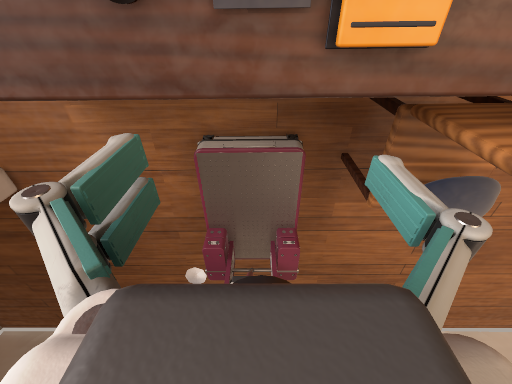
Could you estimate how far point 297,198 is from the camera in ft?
4.14

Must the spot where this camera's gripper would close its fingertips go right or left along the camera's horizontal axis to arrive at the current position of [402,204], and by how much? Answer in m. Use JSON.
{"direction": "right", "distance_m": 0.061}

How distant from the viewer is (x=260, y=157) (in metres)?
1.12

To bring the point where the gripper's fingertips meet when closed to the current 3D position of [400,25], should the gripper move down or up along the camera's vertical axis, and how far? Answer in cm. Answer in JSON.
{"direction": "up", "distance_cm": 24.2}

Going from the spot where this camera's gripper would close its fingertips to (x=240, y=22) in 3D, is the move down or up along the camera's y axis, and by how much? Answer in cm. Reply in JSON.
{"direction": "up", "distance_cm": 27.1}

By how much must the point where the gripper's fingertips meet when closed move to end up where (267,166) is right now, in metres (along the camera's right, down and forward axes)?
(0.054, -0.112, 1.018)

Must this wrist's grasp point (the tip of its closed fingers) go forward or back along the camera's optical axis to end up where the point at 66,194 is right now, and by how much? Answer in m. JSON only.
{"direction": "back", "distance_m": 0.050}

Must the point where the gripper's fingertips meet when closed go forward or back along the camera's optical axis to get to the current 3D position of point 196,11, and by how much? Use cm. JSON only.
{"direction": "forward", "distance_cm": 25.6}

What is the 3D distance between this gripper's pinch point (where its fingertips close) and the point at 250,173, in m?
1.04

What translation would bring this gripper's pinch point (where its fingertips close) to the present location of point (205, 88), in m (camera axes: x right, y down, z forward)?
(-0.099, -0.187, 0.325)

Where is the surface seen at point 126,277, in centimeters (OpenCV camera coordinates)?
(-113.5, 74.9, 207.8)

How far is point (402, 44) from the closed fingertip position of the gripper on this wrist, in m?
0.41

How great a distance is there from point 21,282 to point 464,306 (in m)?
4.16

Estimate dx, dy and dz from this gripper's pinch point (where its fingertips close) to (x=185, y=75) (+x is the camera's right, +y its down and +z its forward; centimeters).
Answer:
(-13.4, -20.6, 31.2)

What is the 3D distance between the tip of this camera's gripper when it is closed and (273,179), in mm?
1066

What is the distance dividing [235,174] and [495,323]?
330.6 centimetres

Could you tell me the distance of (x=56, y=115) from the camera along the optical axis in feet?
4.11

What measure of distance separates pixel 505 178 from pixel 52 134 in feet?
8.79

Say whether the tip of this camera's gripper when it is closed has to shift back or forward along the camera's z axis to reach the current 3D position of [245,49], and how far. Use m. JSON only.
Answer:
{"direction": "forward", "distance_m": 0.287}

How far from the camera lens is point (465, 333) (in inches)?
102.47
